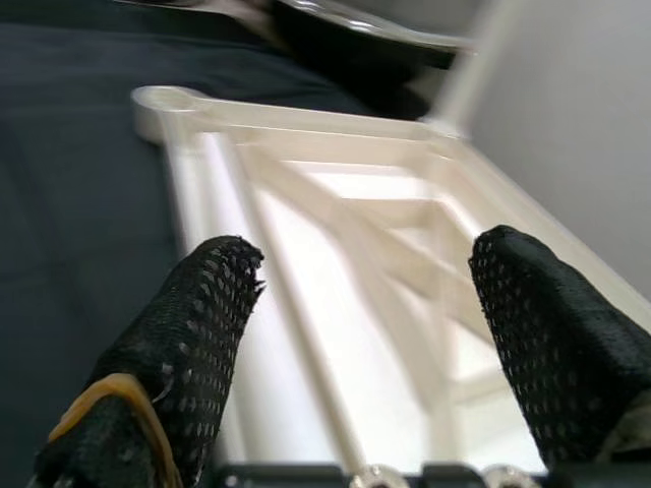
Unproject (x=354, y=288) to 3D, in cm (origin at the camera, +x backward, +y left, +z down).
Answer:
(-24.6, -1.7, 3.0)

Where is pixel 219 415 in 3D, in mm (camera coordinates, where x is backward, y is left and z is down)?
(-75, 19, 32)

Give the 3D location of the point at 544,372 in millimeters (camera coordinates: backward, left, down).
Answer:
(-70, -37, 23)

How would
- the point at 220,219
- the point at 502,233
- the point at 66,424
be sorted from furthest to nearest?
1. the point at 220,219
2. the point at 502,233
3. the point at 66,424

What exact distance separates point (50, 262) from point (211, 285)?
22.1 cm

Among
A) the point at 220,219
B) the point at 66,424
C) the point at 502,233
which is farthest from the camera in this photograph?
the point at 220,219

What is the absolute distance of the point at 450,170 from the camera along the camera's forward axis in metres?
0.414

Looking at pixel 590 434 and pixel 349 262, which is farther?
pixel 349 262

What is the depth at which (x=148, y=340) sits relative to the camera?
61 mm

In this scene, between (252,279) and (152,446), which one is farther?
(252,279)

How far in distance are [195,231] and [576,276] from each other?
19.4cm

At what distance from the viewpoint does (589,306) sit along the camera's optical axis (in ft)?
0.216

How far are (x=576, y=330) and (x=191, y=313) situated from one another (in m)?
0.060

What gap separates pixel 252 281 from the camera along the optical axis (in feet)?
0.330

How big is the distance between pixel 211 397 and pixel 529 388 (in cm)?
5.7

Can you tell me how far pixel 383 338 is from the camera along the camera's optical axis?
226 mm

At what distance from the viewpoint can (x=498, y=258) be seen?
8.8 cm

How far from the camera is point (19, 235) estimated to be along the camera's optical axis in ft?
0.835

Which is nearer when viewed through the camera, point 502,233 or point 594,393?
point 594,393

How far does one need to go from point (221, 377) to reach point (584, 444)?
6.0cm

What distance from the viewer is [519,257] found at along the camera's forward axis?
8.2 centimetres

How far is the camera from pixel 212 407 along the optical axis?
0.071 metres
